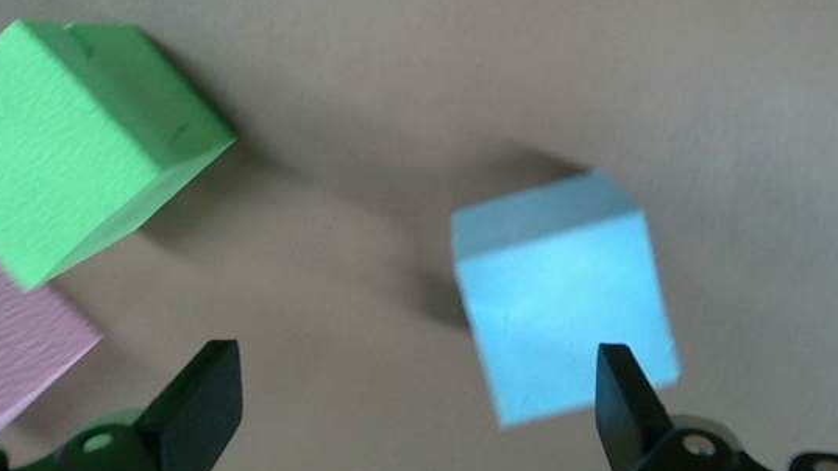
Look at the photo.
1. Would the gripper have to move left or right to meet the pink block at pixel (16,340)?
Pretty sure it's left.
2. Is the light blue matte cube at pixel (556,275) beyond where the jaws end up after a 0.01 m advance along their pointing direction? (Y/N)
Y
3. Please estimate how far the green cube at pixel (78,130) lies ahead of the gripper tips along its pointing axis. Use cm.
About 2.0 cm, forward only.
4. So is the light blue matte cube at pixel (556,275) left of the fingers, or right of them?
Right, judging by the image.
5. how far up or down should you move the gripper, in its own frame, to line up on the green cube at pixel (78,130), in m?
Move the gripper 0.066 m up.
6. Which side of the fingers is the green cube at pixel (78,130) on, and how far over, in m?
About 0.102 m to the left.
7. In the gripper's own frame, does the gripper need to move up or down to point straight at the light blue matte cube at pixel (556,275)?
Go up.
